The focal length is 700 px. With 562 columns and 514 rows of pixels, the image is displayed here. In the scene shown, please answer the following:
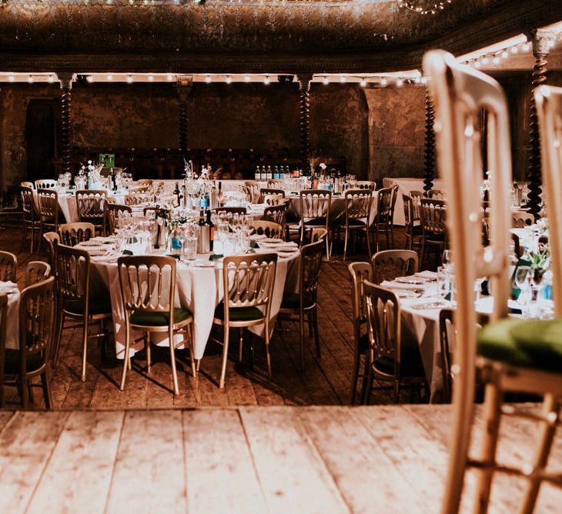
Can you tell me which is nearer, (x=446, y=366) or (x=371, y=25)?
(x=446, y=366)

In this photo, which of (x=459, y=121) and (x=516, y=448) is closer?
(x=459, y=121)

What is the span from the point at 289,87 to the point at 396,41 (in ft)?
12.6

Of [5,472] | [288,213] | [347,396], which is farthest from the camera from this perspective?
[288,213]

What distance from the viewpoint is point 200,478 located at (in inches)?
91.7

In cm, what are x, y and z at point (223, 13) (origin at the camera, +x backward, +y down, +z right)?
(-1375, -479, -113)

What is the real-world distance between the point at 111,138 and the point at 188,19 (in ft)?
13.7

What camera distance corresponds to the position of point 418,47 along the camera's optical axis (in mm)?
13375

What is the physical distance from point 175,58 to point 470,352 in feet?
44.3

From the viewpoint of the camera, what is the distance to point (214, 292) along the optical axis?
517 cm

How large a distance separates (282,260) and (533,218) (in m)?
4.20

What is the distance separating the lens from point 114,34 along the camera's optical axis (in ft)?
45.1

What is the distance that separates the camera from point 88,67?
13906 mm

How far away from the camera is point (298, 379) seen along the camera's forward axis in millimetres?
5242

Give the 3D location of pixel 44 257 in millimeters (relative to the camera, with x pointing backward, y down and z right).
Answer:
(-10180, 6, -3442)

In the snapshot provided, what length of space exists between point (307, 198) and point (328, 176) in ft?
11.7

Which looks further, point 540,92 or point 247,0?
point 247,0

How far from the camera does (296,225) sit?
34.8 feet

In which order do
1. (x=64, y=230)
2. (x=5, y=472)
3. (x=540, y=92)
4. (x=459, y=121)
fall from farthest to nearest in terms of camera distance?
(x=64, y=230) > (x=5, y=472) > (x=540, y=92) > (x=459, y=121)

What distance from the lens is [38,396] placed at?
4.79m

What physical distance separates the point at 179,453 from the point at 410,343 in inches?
80.1

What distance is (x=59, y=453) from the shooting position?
8.20ft

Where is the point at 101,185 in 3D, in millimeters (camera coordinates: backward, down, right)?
(-11625, -1195, -2985)
